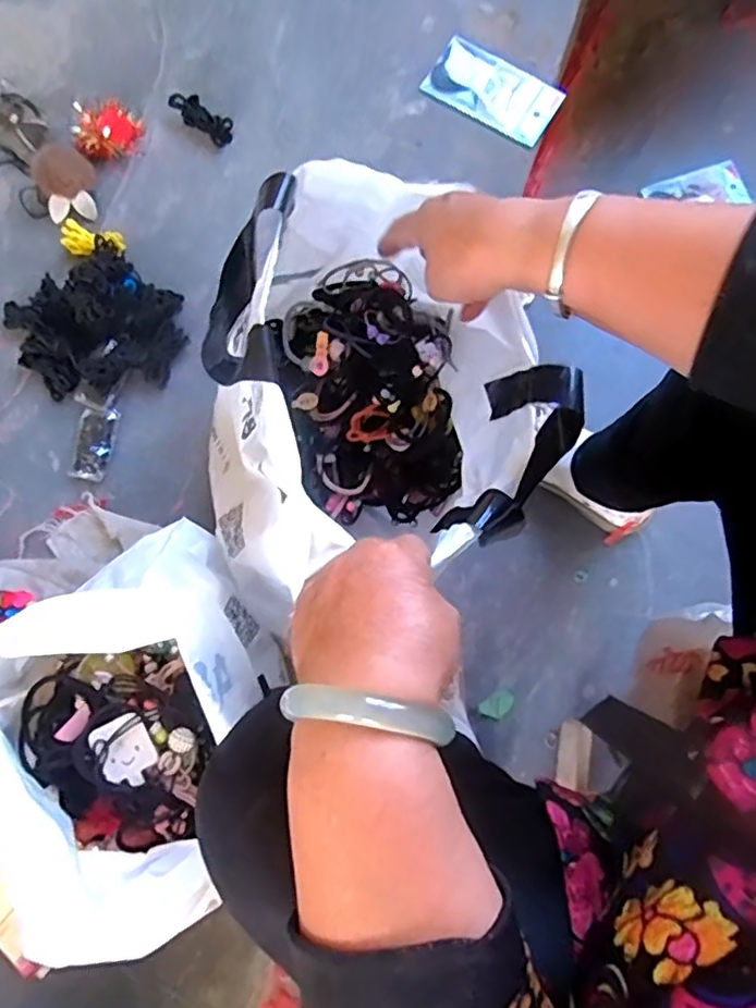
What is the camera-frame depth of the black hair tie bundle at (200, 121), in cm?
67.4
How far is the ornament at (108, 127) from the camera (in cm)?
66.0
